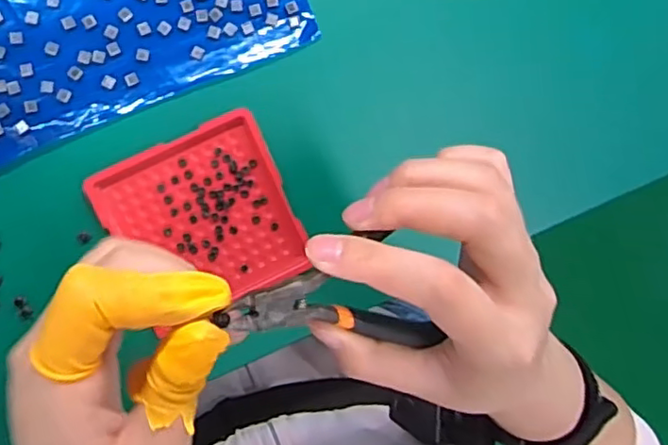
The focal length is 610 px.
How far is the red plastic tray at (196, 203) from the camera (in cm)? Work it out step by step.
Edges: (100, 225), (268, 149)
Physical span ≈ 10.6 cm
Span in the image = √((268 - 100)² + (225 - 149)²) = 184 px
Depth = focal length × physical span / span in the image = 610 × 10.6 / 184 = 35.1 cm
